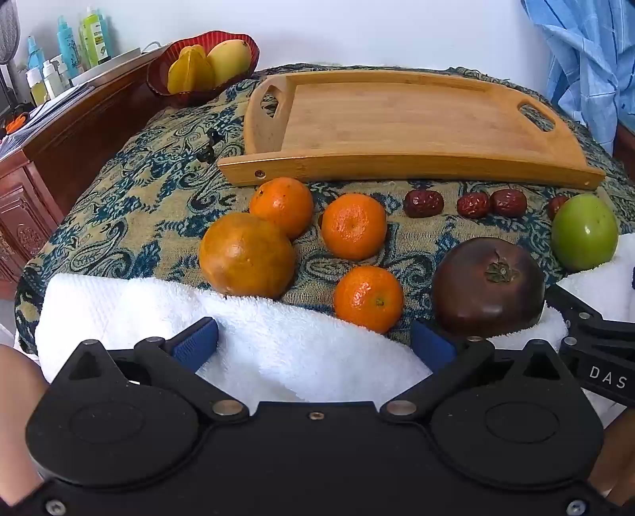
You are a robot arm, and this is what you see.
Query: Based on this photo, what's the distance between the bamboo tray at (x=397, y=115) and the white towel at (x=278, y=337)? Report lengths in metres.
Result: It's about 0.265 metres.
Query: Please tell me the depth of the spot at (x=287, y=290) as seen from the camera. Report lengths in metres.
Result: About 0.161 metres.
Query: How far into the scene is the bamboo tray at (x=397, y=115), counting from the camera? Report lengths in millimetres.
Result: Depth: 287 millimetres.
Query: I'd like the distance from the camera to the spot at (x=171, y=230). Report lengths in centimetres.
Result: I'd say 21.1 centimetres.
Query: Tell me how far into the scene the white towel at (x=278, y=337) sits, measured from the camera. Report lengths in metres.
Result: Somewhere near 0.127 metres.
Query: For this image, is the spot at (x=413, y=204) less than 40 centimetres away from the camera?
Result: Yes.
